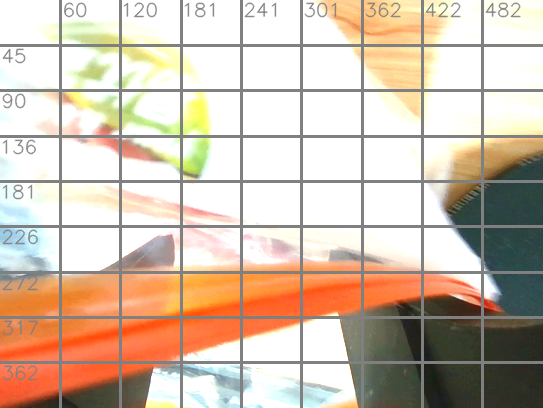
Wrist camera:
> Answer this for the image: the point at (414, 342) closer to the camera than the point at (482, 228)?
yes
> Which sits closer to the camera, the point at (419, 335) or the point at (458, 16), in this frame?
point at (419, 335)
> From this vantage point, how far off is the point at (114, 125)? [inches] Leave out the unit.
5.7
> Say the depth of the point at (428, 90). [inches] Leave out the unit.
6.0
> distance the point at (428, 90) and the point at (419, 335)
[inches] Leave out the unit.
4.5
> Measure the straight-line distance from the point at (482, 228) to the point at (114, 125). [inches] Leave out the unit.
6.5
